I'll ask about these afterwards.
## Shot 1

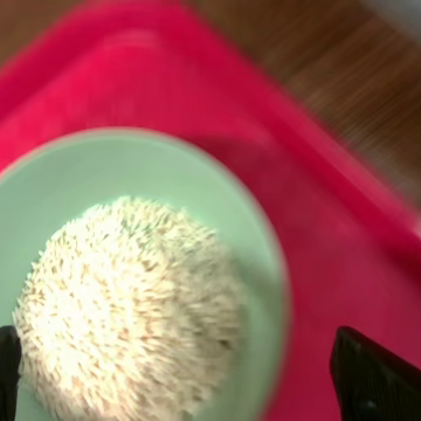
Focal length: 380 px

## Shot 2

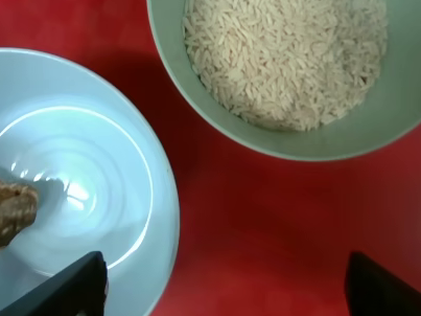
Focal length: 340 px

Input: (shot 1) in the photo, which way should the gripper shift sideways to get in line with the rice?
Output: left
